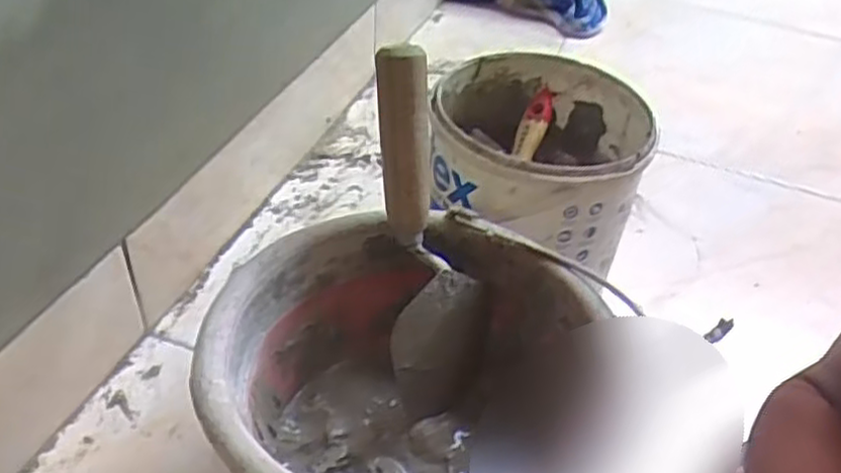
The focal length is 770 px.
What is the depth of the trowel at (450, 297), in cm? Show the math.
Edge pixels: (417, 44), (438, 414)
Real size ≈ 25.3 cm
Size in the image = sqrt((438 - 417)^2 + (414 - 44)^2) = 371 px
Depth = focal length * real size / size in the image = 770 * 25.3 / 371 = 52.5 cm
